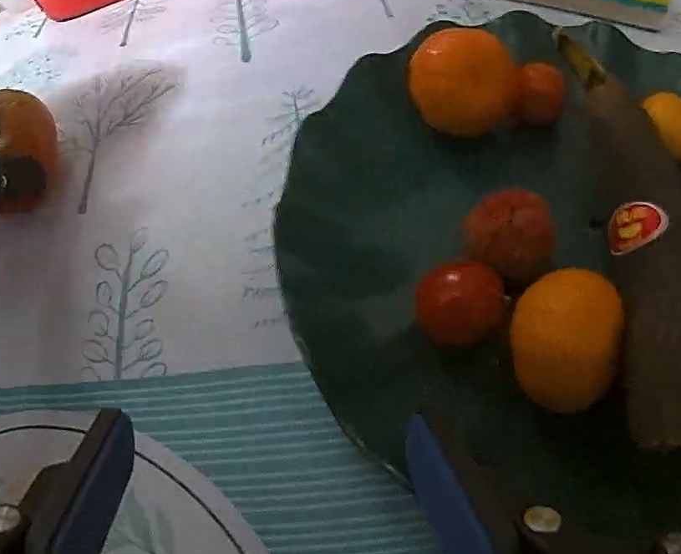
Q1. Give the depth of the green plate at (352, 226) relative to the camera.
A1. Approx. 18.2 cm

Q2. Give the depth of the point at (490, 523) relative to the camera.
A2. Approx. 7.7 cm

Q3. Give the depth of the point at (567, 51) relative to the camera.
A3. Approx. 17.4 cm

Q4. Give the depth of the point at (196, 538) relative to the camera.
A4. Approx. 14.1 cm

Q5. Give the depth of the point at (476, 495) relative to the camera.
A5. Approx. 8.5 cm

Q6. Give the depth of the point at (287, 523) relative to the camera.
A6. Approx. 14.3 cm

